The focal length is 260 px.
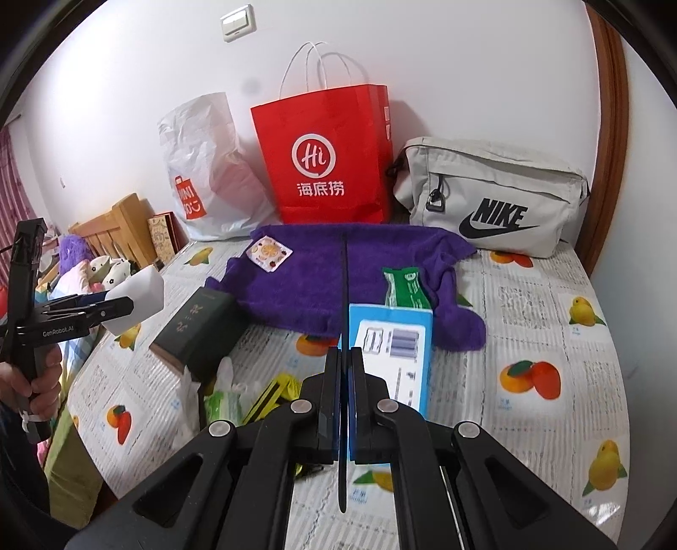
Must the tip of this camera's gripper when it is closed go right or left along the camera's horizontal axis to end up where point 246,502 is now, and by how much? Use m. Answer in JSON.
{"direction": "left", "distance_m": 0.023}

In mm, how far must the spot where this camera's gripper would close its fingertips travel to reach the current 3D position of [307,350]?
190

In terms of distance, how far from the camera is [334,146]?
394 mm

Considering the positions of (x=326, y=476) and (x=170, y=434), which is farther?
(x=170, y=434)

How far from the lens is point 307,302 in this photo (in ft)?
1.205

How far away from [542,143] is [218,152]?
2.135 feet

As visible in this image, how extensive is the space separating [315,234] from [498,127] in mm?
430

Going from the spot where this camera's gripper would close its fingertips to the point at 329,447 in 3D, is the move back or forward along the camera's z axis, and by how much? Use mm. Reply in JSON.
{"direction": "back", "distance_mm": 64}

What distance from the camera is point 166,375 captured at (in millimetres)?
298

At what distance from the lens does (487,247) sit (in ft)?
1.317

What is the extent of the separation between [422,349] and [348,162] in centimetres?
33.2

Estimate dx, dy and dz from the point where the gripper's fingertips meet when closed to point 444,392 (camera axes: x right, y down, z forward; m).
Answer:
(0.105, 0.074, 0.116)

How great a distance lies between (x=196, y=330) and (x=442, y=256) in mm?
334

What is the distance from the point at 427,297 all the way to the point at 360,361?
0.232 m

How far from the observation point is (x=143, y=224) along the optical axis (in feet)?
2.615

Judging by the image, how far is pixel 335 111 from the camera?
35.2cm

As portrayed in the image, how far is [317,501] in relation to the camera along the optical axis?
0.582ft

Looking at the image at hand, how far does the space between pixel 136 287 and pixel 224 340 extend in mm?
134

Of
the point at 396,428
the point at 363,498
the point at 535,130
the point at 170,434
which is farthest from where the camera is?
the point at 535,130

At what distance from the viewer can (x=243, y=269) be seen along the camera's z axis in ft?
1.364

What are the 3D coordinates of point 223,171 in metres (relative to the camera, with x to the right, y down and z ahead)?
(-0.238, -0.228, 0.436)

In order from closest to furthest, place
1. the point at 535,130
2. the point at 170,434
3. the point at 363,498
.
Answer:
the point at 363,498 < the point at 170,434 < the point at 535,130

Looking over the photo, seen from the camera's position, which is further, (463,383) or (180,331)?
(180,331)

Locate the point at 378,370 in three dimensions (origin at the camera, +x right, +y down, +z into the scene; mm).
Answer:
(29, 71, 215)

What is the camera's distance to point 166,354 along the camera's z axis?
24.9 centimetres

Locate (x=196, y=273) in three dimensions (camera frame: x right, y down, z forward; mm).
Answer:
(-304, -30, 475)

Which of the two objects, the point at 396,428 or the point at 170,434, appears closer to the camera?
the point at 396,428
